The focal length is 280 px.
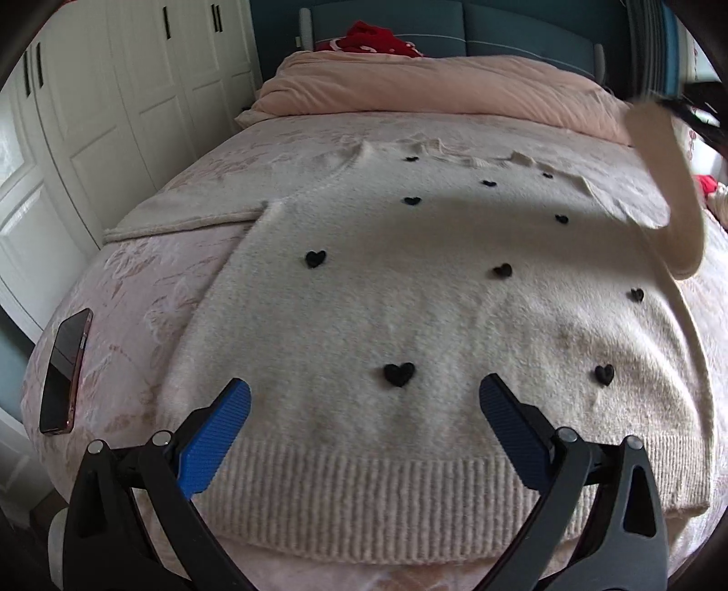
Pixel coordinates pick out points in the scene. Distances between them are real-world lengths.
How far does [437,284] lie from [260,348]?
0.501 ft

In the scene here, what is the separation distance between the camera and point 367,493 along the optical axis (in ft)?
0.42

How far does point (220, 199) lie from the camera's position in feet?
1.26

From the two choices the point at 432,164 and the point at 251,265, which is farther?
the point at 432,164

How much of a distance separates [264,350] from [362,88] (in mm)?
866

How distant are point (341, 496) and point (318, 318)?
13.2cm

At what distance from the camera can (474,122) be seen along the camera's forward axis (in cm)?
63.2

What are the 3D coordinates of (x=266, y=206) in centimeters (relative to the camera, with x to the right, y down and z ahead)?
(-12.7, -12.0, 34.1)

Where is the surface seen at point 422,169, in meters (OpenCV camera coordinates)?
(0.092, -0.196, 0.393)

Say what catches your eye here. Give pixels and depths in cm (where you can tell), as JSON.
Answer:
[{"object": "pink patterned bedspread", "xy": [137, 291], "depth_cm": 26.3}, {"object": "phone", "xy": [66, 368]}, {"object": "cream knitted sweater", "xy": [410, 318], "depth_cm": 20.9}, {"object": "white wardrobe doors", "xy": [114, 91]}]

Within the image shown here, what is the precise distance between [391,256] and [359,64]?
0.87 metres

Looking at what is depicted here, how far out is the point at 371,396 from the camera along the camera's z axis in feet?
0.56

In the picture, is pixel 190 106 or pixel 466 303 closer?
pixel 466 303

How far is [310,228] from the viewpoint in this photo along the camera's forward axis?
299 mm

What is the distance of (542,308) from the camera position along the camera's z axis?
0.20m

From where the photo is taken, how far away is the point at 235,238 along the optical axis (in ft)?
1.03

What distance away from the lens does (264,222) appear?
12.10 inches

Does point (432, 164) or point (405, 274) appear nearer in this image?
point (405, 274)
